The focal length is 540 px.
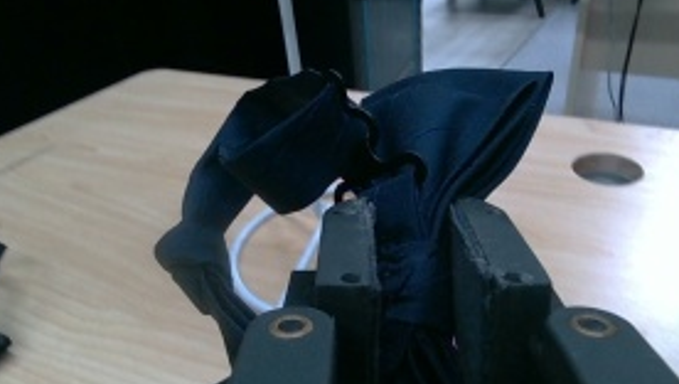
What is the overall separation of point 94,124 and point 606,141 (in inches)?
19.04

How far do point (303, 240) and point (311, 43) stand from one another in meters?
1.240

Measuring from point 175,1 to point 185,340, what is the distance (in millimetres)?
1383

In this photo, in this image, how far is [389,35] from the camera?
5.810ft

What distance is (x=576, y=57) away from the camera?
139.7cm

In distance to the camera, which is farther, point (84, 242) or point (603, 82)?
point (603, 82)

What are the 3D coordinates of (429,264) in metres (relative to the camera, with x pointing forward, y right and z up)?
(0.099, 0.017, -0.014)

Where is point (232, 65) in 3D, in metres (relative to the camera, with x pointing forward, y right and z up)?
(1.587, -0.308, 0.366)

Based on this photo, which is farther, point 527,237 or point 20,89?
point 20,89

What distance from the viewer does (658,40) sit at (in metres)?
1.282

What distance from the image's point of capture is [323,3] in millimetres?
1459

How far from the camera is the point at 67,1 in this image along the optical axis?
127.2cm

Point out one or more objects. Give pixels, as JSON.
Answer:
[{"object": "navy bow tie", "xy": [439, 131]}]

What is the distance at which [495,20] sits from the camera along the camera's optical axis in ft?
9.891

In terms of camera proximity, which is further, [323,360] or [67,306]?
[67,306]

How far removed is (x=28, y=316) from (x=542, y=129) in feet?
1.312

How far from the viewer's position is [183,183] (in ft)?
1.418

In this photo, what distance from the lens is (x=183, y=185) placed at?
0.429 meters
